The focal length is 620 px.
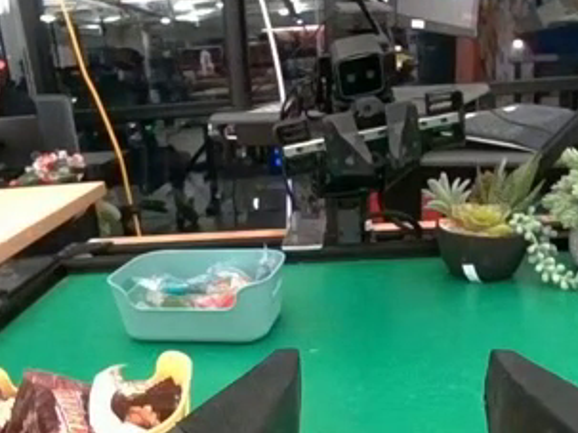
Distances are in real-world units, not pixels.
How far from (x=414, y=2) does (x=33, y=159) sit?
1.79m

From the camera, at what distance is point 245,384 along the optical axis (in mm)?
87

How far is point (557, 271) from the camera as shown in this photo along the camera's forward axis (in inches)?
24.22

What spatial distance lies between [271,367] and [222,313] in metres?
0.45

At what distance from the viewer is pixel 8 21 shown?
3.42 metres

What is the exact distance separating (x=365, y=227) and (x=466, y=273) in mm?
165

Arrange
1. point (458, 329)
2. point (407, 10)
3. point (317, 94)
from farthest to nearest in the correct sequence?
1. point (407, 10)
2. point (317, 94)
3. point (458, 329)

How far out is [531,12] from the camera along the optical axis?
132.37 inches

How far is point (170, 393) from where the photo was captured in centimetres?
36.8

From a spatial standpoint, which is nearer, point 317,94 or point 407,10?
point 317,94

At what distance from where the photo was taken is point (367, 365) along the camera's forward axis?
1.619ft

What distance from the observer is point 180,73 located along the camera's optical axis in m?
3.48

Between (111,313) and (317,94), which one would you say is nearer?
(111,313)

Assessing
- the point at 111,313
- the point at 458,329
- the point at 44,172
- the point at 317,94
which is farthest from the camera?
the point at 44,172

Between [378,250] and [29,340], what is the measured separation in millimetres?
398

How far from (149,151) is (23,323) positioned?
2.97 metres

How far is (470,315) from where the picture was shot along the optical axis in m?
0.57

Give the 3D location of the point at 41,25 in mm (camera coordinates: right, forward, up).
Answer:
(-1284, 3363, 983)

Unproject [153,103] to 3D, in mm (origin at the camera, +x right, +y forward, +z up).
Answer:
(-739, 3505, 610)

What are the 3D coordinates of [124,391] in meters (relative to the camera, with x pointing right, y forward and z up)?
(-0.099, 0.372, -0.107)

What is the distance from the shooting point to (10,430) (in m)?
0.33

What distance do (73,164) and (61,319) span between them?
173.0cm

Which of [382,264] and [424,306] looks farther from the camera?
[382,264]
